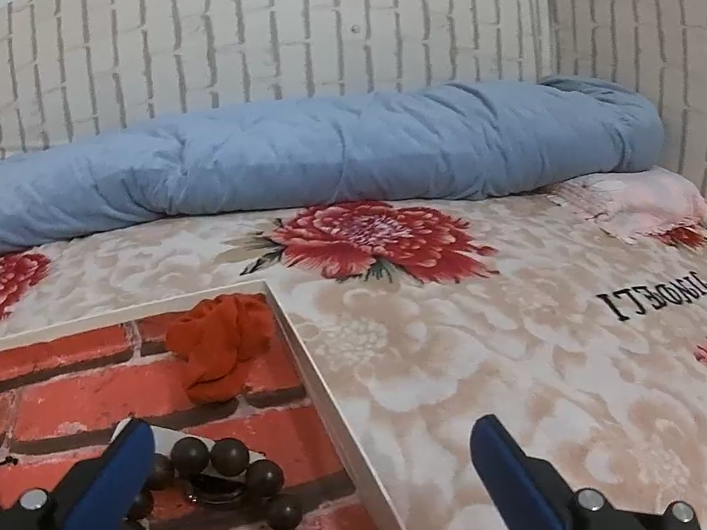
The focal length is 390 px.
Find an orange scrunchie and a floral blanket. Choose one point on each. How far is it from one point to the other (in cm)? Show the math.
Orange scrunchie: pixel (227, 330), depth ≈ 22.6 cm
Floral blanket: pixel (474, 327), depth ≈ 29.2 cm
Gap across the image ≈ 18.1 cm
Depth gap = 29.2 − 22.6 = 6.6 cm
Straight-line distance = √(gap across the image² + depth gap²) = √(18.1² + 6.6²) = 19.3 cm
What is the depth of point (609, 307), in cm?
30.9
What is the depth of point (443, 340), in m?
0.270
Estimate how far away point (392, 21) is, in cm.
79.2
